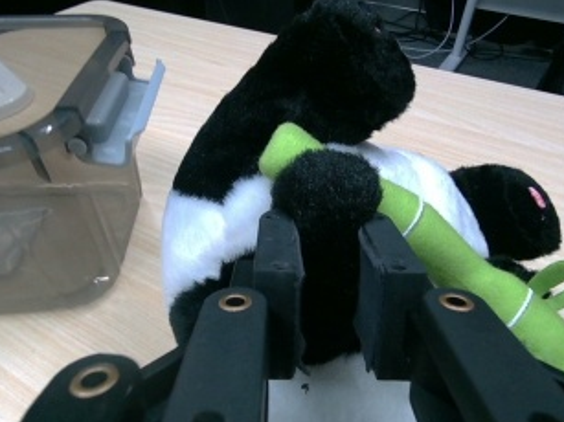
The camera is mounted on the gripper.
camera depth of pixel <324, 259>	9.6 centimetres.
camera depth of pixel <67, 111>	17.7 centimetres.
camera depth of pixel <263, 283>	7.5 centimetres.
camera depth of pixel <250, 224>	11.2 centimetres.
